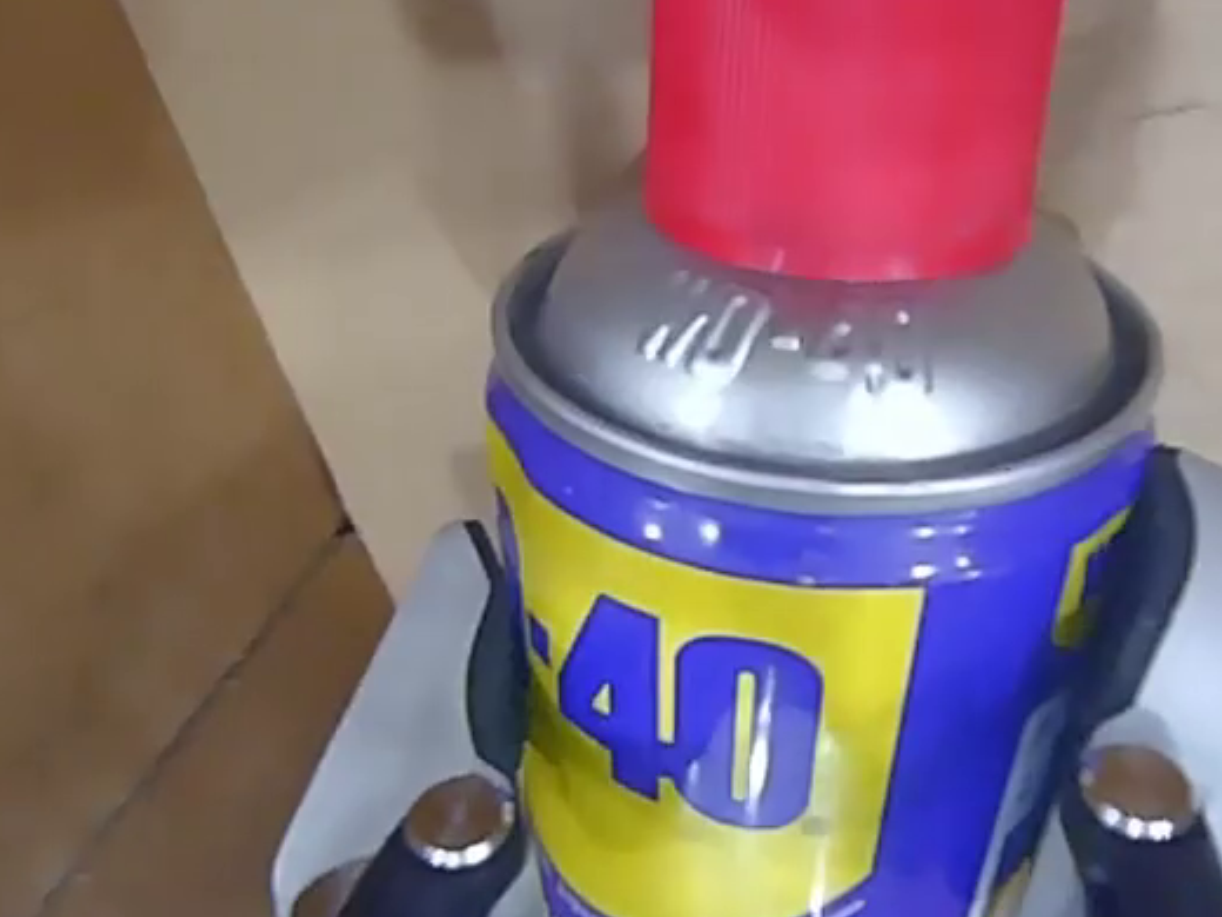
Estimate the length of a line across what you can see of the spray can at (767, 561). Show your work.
Actual size ~ 5.3 cm
Endpoints: (511, 561), (1096, 561)
Apparent size = 1096 - 511 = 585 px
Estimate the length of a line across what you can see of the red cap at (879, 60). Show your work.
Actual size ~ 3.2 cm
Endpoints: (653, 50), (1052, 69)
Apparent size = sqrt((1052 - 653)**2 + (69 - 50)**2) = 399 px
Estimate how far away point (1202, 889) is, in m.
0.076
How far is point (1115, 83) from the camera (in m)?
0.127
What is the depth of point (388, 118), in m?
0.144
